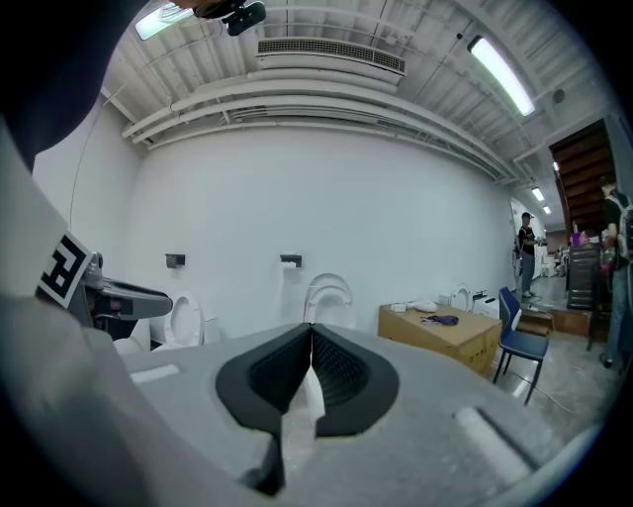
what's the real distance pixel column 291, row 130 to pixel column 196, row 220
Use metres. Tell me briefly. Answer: Approximately 1.33 m.
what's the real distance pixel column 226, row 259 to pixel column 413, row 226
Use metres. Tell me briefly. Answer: Approximately 1.83 m.
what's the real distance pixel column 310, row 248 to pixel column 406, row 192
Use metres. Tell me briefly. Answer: Approximately 1.19 m.
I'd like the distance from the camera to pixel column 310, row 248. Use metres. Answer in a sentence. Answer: It's roughly 1.26 m from the lens.
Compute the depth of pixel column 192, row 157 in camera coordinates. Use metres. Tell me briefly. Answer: Estimated at 1.22 m.
